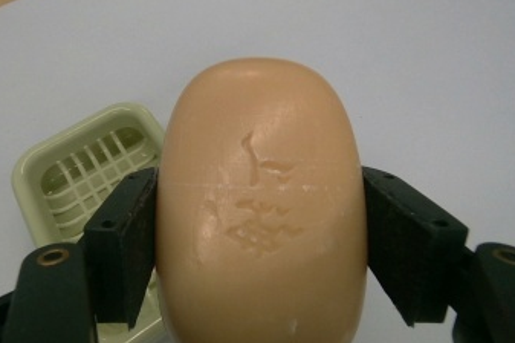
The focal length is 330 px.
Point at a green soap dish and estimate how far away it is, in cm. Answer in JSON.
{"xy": [69, 170], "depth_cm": 19.6}
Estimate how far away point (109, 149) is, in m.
0.20
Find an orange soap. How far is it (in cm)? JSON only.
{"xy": [263, 259], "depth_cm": 7.2}
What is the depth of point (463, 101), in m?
0.22
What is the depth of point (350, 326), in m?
0.08
